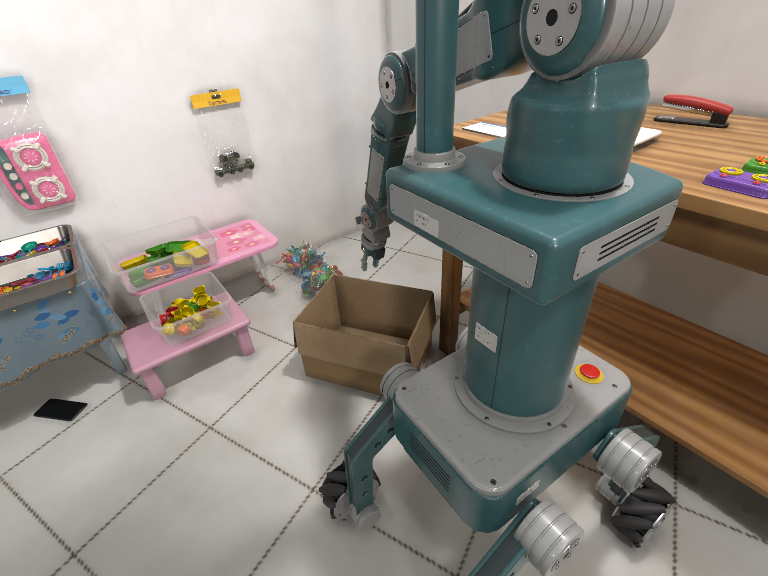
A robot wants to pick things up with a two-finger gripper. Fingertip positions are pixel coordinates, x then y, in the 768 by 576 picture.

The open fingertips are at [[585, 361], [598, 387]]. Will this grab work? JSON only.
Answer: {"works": true}

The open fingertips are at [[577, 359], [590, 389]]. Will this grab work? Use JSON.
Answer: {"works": true}

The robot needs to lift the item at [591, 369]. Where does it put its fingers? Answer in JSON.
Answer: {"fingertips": [[572, 368], [606, 380]]}

